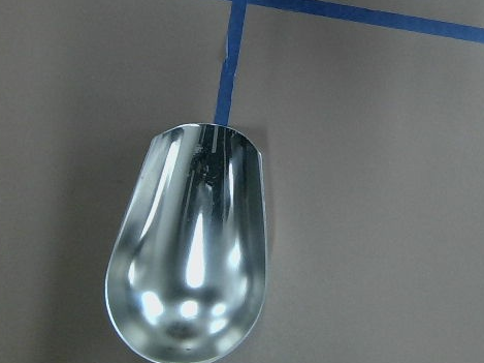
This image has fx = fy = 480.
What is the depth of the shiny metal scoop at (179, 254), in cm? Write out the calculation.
Physical size ≈ 9.5 cm
Endpoints: (111, 254), (265, 254)
Apparent size = 265 - 111 = 154 px
Distance from the camera = focal length · physical size / apparent size = 480 · 9.5 / 154 = 29.6 cm
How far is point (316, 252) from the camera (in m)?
0.334
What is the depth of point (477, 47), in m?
0.330
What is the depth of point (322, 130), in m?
0.329
